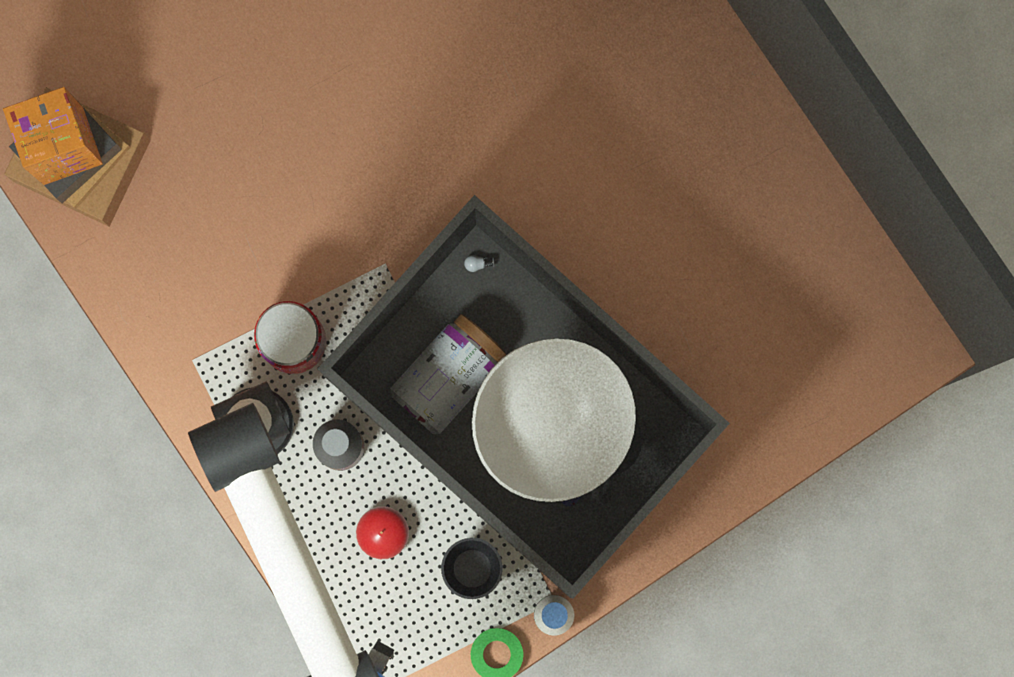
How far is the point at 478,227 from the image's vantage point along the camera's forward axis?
4.518m

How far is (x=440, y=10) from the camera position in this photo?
4.544 metres

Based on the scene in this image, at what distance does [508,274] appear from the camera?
452.0 centimetres

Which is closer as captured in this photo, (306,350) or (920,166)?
(920,166)

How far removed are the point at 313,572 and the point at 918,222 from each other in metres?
0.856

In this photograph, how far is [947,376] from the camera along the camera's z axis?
4.519 m

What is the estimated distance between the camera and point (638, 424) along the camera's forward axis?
4.414 meters

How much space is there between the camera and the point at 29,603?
5242 millimetres

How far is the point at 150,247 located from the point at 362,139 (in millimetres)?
278

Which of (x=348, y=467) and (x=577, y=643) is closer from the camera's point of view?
(x=348, y=467)

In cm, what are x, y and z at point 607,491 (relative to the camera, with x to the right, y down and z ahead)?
(11.3, 17.3, 439.2)

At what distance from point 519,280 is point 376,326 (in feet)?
0.678

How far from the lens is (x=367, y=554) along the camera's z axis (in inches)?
175.97

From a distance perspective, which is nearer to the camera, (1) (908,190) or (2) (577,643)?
(1) (908,190)

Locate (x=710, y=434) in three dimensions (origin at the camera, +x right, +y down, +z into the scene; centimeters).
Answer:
(22.6, 10.6, 429.2)

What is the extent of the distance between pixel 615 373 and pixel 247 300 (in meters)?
0.482

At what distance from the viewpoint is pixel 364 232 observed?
4.528 metres
